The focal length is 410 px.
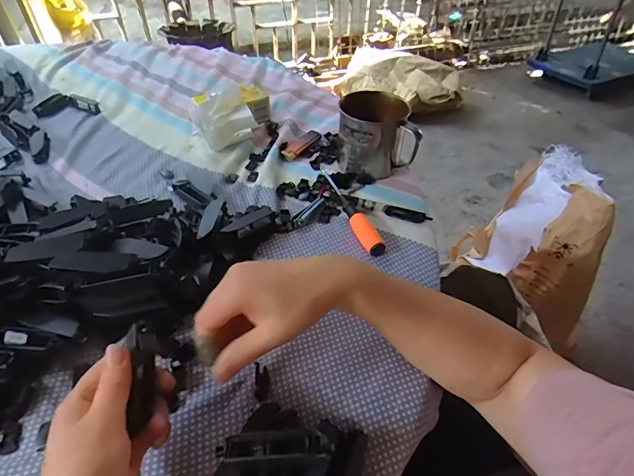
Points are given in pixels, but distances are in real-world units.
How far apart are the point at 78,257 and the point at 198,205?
166mm

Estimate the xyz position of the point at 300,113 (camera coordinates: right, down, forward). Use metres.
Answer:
(-0.027, -0.209, 0.695)

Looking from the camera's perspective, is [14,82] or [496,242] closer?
[14,82]

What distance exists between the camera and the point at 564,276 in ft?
2.90

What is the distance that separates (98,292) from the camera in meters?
0.35

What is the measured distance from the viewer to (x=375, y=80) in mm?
2540

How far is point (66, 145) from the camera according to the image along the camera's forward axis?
0.62 metres

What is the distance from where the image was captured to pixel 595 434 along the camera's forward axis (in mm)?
280

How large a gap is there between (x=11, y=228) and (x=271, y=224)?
0.28 m

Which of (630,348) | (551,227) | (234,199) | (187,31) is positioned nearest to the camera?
(234,199)

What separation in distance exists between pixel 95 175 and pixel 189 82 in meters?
0.30

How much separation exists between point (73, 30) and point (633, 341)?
2.77 metres

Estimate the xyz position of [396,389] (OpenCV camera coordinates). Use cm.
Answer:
(6.9, 13.0, 35.6)

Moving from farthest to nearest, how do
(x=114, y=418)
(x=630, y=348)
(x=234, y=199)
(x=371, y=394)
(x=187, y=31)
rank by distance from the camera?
(x=187, y=31), (x=630, y=348), (x=234, y=199), (x=371, y=394), (x=114, y=418)

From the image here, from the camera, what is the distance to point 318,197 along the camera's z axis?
528 mm

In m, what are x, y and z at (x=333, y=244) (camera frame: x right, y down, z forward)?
(0.020, 0.008, 0.483)

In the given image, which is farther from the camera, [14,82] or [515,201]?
[515,201]

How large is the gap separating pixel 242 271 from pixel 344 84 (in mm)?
2475

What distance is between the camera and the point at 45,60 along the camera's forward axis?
0.85 meters

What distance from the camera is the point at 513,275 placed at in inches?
39.46

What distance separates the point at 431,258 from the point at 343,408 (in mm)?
204

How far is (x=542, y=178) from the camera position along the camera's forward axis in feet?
3.75

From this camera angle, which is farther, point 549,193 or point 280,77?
point 549,193
